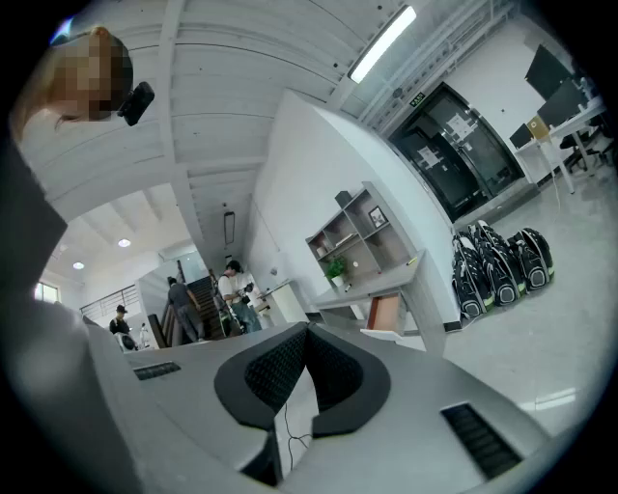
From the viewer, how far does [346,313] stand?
4.630 ft

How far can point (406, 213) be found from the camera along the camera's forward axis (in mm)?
862

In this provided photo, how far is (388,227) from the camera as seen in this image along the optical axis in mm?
989

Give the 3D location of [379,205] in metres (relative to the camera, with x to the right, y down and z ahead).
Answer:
(0.450, -0.271, 0.874)

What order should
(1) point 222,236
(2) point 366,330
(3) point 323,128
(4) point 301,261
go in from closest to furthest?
(2) point 366,330, (3) point 323,128, (4) point 301,261, (1) point 222,236

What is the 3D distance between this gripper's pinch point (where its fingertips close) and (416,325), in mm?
847

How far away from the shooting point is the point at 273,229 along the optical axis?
2.415 m

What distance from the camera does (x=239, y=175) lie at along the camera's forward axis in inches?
84.56

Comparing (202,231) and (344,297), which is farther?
(202,231)

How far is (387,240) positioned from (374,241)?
0.109 metres

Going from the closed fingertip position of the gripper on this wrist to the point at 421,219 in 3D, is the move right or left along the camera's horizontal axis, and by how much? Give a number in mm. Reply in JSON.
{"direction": "right", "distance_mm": 885}

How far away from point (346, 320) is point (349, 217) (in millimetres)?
1025

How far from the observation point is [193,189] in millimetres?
1846

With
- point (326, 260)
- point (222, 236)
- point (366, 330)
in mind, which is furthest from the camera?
point (222, 236)

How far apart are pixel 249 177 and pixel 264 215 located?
2.407 ft

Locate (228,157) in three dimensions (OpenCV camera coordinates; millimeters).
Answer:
(-1121, -1233, 1678)

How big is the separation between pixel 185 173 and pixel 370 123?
323.6 centimetres

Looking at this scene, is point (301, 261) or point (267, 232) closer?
point (301, 261)

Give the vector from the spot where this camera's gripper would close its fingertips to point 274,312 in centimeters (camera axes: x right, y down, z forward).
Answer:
(-54.0, 97.8, 204.1)

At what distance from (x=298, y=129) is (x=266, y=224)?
5.574 feet

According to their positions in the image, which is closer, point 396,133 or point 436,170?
point 436,170

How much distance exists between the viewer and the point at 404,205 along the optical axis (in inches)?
34.81

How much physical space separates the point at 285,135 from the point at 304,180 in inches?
25.98

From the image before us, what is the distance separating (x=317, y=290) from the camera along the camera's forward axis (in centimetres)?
200.5

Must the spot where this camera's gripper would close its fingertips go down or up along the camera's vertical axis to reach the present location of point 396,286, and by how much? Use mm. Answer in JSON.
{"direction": "down", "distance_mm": 131}

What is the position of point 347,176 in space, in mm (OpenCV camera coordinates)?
(309, -581, 1108)

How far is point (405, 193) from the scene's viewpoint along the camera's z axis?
103.9 cm
